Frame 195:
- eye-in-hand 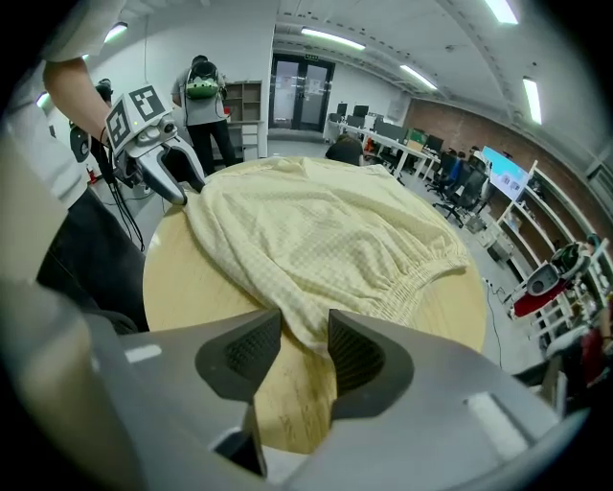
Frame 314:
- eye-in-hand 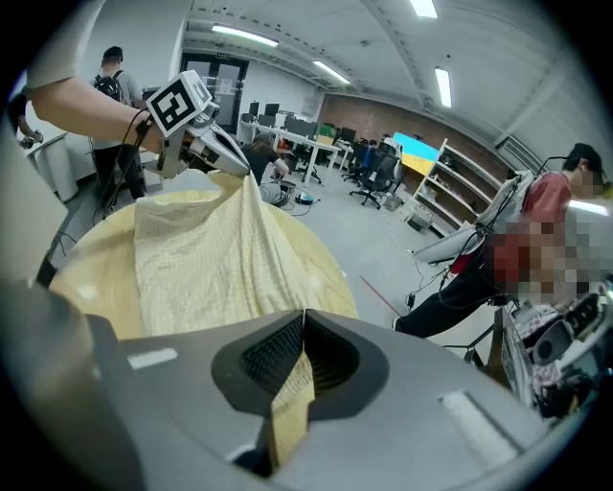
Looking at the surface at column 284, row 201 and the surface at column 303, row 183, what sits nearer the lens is the surface at column 284, row 201.
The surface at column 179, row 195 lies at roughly 0.31 m from the camera.
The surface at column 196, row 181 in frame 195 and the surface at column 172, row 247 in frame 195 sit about 0.13 m from each other.
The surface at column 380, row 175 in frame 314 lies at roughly 2.24 m from the camera.
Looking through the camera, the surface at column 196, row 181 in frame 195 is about 0.21 m away.
